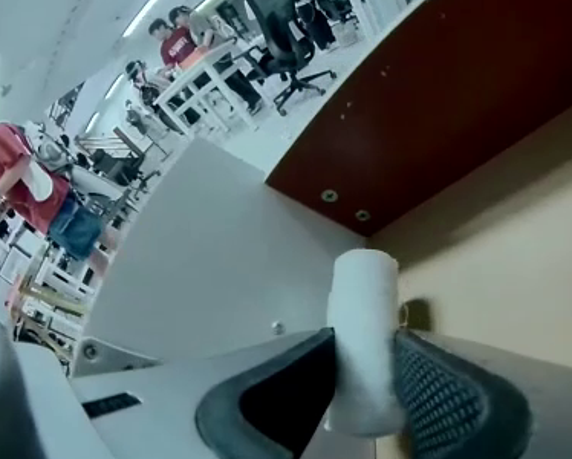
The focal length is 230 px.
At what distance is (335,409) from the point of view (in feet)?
0.320

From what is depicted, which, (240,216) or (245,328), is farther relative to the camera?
(240,216)

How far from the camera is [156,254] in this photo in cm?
12.5

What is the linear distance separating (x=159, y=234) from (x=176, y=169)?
0.043 metres

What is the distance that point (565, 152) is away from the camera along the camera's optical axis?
6.3 centimetres

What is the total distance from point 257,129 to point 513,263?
2303mm

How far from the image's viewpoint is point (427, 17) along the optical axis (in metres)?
0.062

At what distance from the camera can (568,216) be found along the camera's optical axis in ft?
0.197

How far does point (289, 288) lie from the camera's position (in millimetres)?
151

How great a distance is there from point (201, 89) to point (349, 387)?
2649 mm

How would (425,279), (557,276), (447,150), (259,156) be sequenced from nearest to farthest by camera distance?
1. (557,276)
2. (447,150)
3. (425,279)
4. (259,156)

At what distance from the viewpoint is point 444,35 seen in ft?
0.213

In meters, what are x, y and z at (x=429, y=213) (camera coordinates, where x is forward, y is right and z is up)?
(0.143, 0.101, 0.011)

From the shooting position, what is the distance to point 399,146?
117 mm

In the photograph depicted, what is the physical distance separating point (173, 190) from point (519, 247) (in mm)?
203

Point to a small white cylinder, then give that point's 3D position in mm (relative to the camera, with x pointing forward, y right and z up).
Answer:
(364, 296), at (103, 36, -32)

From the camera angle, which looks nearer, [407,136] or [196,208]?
[407,136]

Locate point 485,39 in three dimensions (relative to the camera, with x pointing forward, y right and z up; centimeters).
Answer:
(5.7, 8.2, 8.8)

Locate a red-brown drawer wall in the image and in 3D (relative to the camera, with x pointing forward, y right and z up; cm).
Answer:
(484, 80), at (7.2, 9.2, 7.5)
